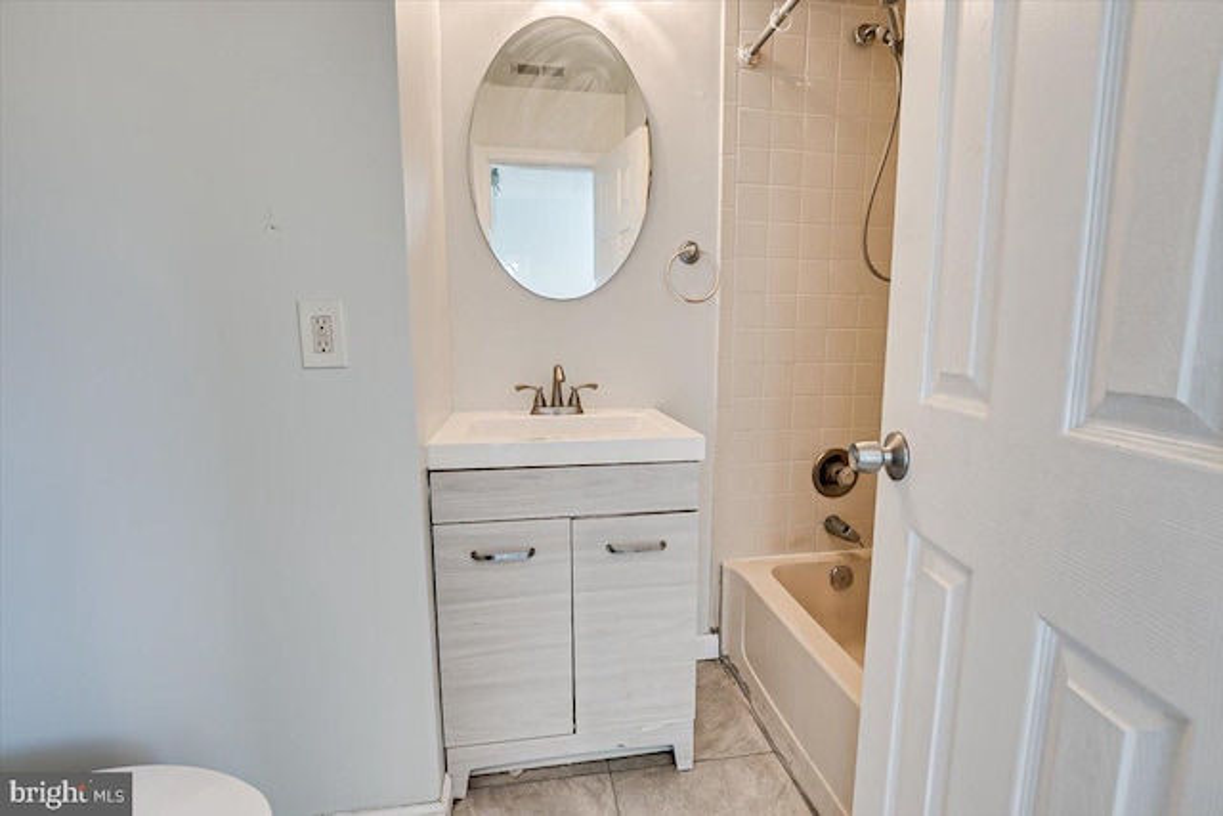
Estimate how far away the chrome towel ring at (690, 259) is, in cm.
172.3
